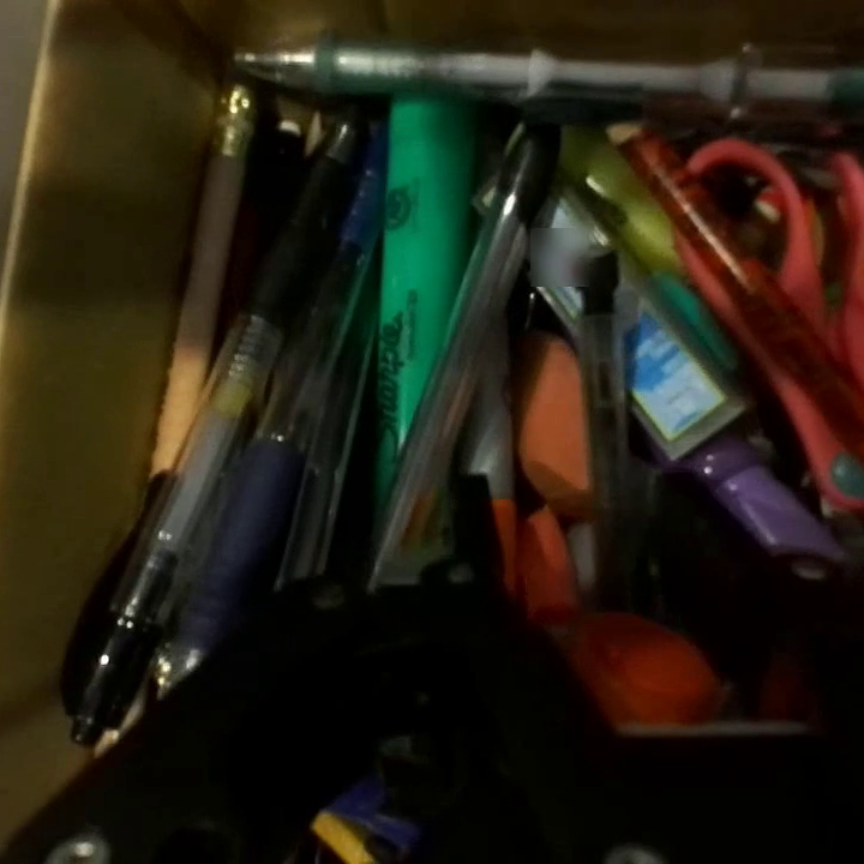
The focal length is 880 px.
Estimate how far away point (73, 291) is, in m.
0.142
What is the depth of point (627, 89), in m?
0.155
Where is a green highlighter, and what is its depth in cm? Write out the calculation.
Location: (430, 181)
Endpoints: (380, 299), (452, 303)
Span in pixels = √((452 - 380)² + (303 - 299)²) = 72 px
True span ≈ 1.5 cm
Depth = focal length · true span / span in pixels = 880 · 1.5 / 72 = 18.3 cm
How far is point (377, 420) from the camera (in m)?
0.182
